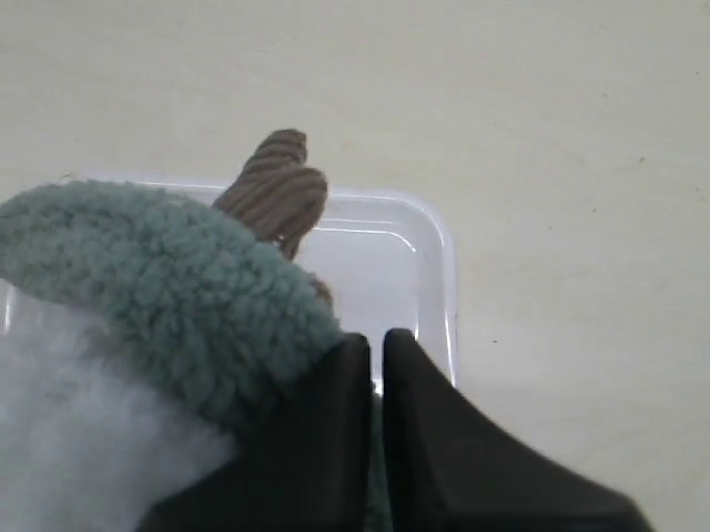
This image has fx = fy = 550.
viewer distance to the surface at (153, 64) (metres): 0.27
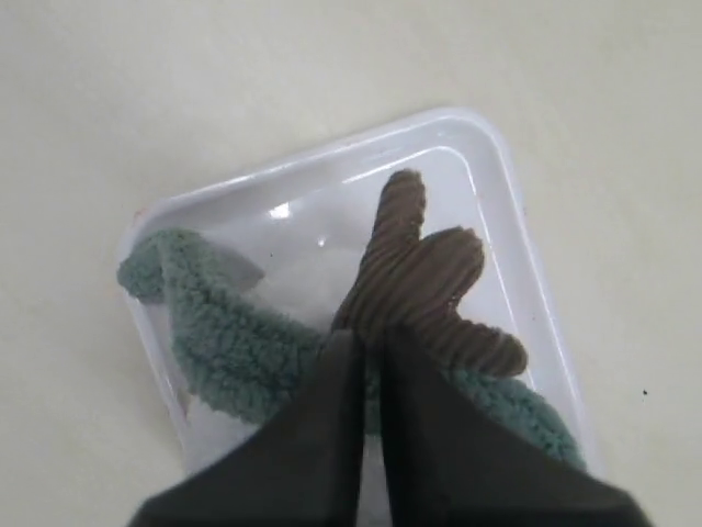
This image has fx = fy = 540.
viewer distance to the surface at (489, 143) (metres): 0.27
